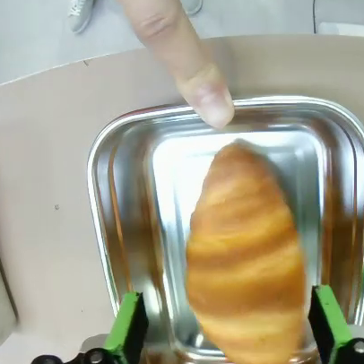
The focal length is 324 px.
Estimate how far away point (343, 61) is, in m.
0.156
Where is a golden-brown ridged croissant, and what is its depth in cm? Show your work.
Position in the image: (245, 269)
Edges: (187, 264), (305, 264)
Apparent size = 305 - 187 = 118 px
True size ≈ 5.8 cm
Distance from the camera = focal length * true size / apparent size = 324 * 5.8 / 118 = 15.9 cm
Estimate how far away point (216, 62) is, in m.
0.165
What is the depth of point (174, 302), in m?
0.210
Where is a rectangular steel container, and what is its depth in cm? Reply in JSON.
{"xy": [345, 150], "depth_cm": 14.5}
